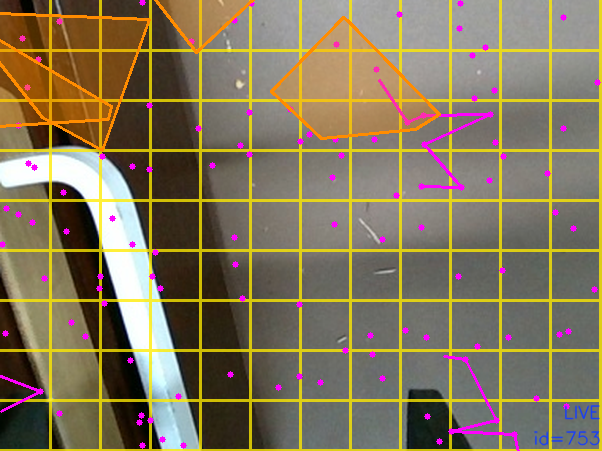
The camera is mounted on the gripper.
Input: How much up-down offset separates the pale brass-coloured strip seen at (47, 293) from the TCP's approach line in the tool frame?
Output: 25 mm up.
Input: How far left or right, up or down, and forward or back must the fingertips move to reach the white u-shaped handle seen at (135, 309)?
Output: 26 mm left, 24 mm up, 8 mm forward.
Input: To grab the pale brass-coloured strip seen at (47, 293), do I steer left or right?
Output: Left.
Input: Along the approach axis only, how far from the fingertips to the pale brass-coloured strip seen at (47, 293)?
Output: 18 mm.
